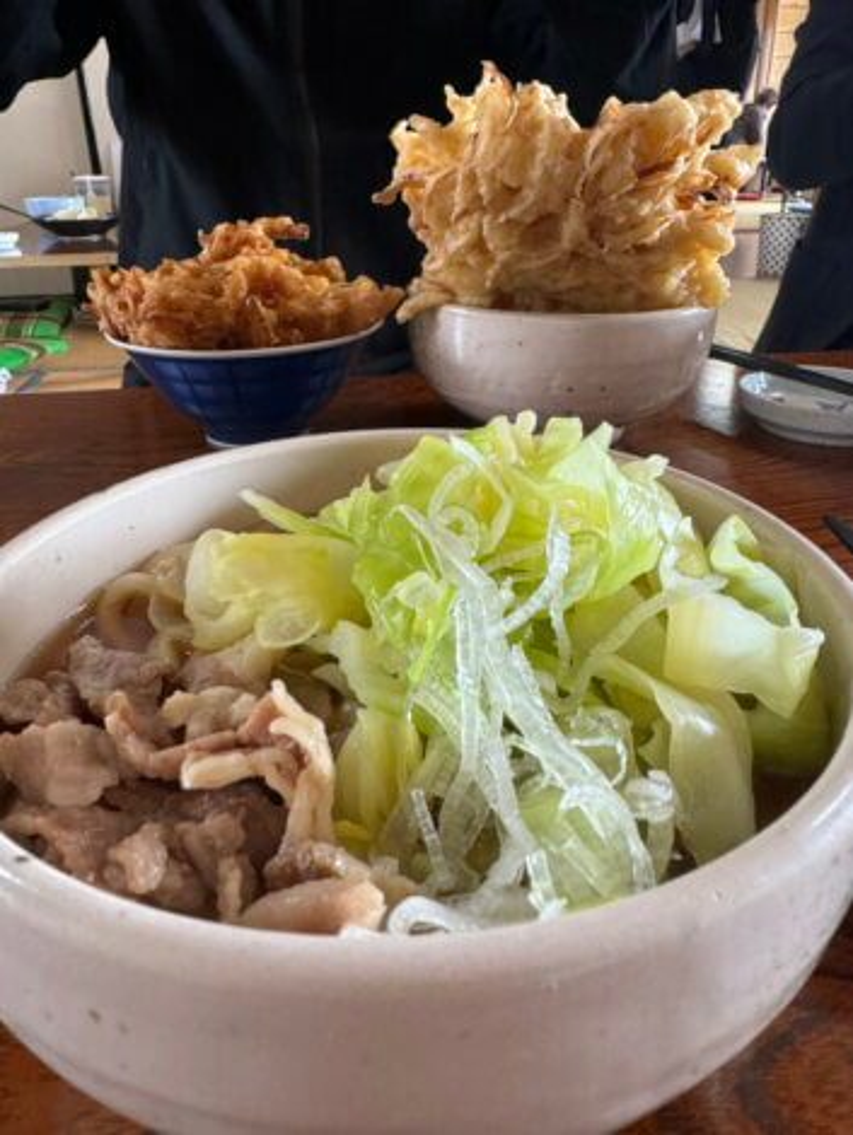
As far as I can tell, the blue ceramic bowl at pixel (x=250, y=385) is 696 millimeters from the camera.
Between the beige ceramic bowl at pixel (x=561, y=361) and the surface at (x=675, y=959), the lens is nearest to the surface at (x=675, y=959).
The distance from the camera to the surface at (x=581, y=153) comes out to 682 millimeters.
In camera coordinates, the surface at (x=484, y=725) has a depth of 415 millimeters.
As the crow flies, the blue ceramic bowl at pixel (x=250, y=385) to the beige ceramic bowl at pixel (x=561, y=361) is 163 millimeters.
